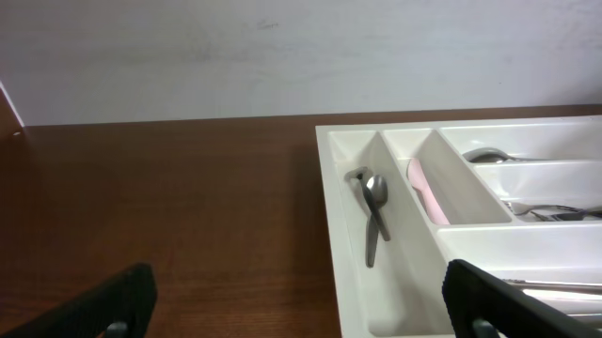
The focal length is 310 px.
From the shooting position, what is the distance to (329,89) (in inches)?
23.58

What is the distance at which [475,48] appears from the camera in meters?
0.56

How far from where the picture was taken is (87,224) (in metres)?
0.37

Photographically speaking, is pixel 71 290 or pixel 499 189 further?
pixel 499 189

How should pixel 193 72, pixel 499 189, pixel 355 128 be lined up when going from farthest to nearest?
pixel 193 72 > pixel 355 128 > pixel 499 189

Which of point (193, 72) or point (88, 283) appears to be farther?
point (193, 72)

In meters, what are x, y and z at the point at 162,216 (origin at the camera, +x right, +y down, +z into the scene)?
(-0.173, 0.058, 0.376)

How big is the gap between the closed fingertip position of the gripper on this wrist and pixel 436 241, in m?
0.20

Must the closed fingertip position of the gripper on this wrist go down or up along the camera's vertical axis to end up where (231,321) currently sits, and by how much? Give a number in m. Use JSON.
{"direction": "down", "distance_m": 0.095}

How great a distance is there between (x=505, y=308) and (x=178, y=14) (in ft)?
1.99

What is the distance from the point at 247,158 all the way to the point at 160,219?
0.538 ft

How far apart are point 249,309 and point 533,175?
1.175 feet

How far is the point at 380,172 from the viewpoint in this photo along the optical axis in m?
0.41

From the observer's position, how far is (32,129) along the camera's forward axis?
2.004 ft

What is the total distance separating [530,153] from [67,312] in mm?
566

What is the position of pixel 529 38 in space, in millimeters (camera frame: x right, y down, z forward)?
(420, -244, 558)

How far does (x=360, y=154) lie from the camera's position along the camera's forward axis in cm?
45.4

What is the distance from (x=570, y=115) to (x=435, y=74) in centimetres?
27.4

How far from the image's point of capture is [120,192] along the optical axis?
0.42m

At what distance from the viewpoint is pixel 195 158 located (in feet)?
1.61

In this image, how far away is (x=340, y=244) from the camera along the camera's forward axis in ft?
0.86

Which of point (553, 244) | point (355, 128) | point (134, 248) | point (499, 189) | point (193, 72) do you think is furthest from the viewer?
point (193, 72)

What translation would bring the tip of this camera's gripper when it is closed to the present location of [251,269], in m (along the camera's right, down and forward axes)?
(-0.049, 0.066, 0.207)

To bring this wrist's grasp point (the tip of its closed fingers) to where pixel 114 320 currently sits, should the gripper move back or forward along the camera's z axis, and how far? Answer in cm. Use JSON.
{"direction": "back", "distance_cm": 1.9}

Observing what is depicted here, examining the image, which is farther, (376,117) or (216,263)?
(376,117)

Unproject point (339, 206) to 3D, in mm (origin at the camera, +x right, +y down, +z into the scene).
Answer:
(37, 36, 304)

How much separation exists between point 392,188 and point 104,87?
567 millimetres
